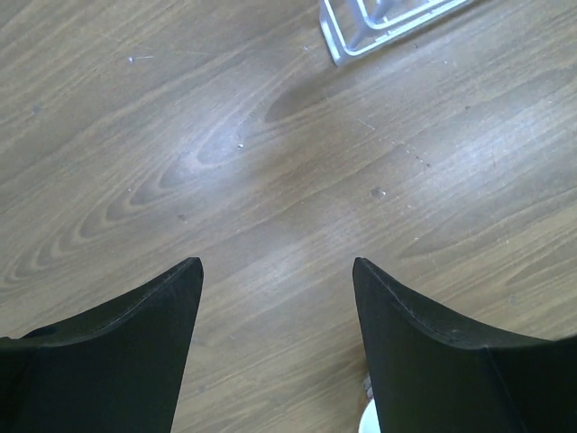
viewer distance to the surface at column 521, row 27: 24 cm
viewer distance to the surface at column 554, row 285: 30 cm
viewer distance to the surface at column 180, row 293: 12 cm
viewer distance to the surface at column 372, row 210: 27 cm
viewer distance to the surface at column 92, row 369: 7 cm
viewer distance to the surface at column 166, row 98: 25 cm
